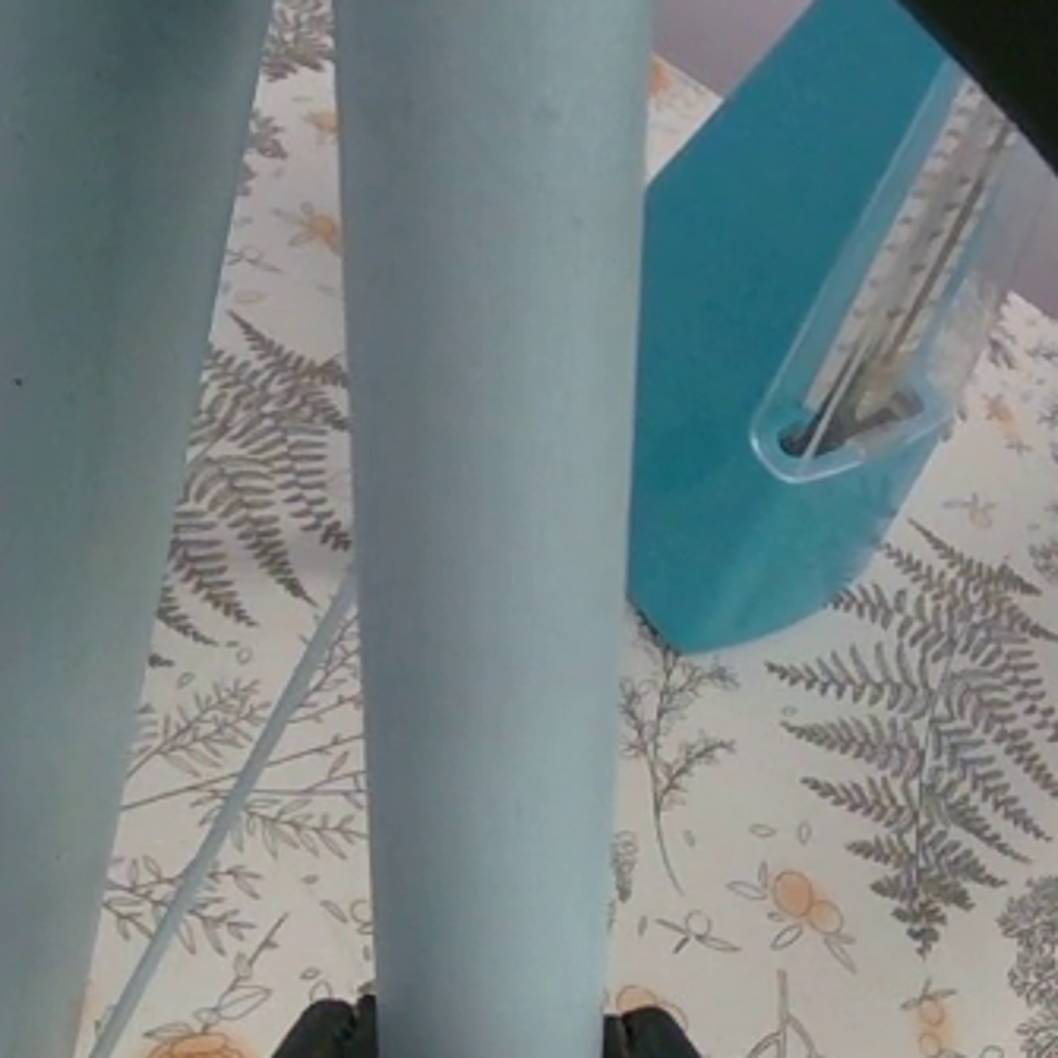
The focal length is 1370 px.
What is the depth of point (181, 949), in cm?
29.5
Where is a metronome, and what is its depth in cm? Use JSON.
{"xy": [769, 371], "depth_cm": 33.9}
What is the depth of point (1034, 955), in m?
0.360
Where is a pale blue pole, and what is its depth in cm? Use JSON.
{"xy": [484, 468], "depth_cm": 6.5}
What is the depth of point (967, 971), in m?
0.351
